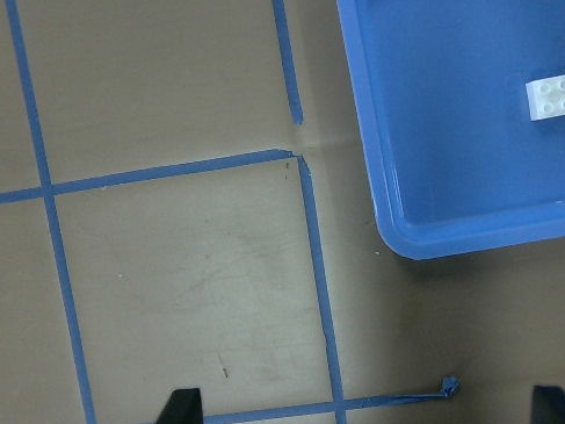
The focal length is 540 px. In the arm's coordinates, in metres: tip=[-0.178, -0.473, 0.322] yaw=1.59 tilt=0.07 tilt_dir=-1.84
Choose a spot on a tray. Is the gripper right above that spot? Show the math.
Tray: at (476, 58)
Going straight down, the gripper lands at: (364, 231)
Gap right in the picture ≈ 0.097 m
Gap up in the picture ≈ 0.151 m
Picture right, in the arm's axes = (cos(yaw), sin(yaw)) = (cos(1.59), sin(1.59)) = (-0.019, 1.000)
Picture up, in the arm's axes = (-sin(yaw), cos(yaw)) = (-1.000, -0.019)
Move = gap right × picture right + gap up × picture up = 0.097 × (-0.019, 1.000) + 0.151 × (-1.000, -0.019) = (-0.153, 0.094) m
Target = tip + move = (-0.178, -0.473) + (-0.153, 0.094) = (-0.331, -0.379) m
Distance to move = √((-0.153)² + 0.094²) = 0.180 m
Lined up (within 0.02 m)? 0.180 ≥ 0.02, so no
